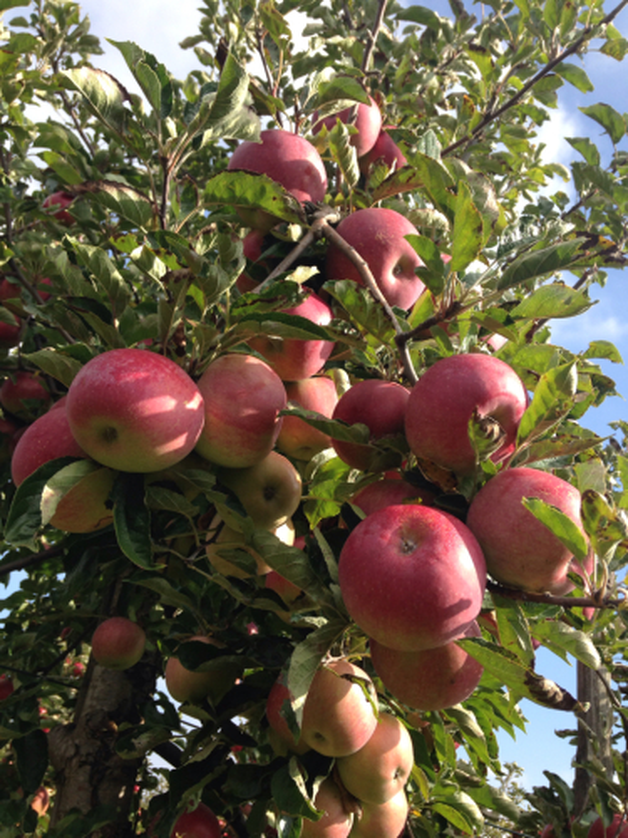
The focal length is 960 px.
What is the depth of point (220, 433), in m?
0.638
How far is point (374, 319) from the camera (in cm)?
66.5
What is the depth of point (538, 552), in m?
0.561
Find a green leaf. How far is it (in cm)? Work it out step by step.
Location: (310, 661)
Edges: (297, 719), (330, 620)
Size in the image = sqrt((330 - 297)^2 + (719 - 620)^2) = 104 px
Actual size: about 6.5 cm
Distance = focal length * actual size / size in the image = 960 * 6.5 / 104 = 60.0 cm
